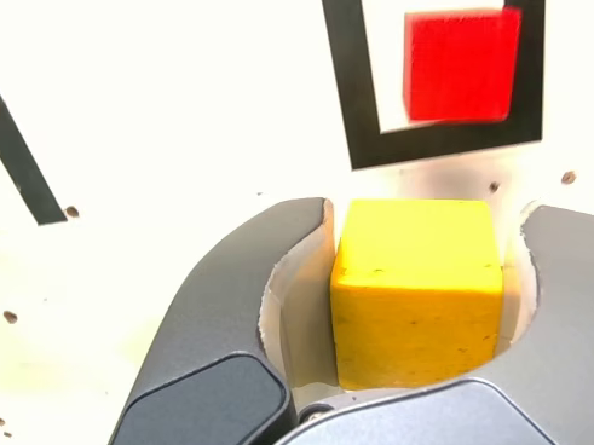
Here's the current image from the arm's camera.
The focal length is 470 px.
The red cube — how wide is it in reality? 4.2 cm
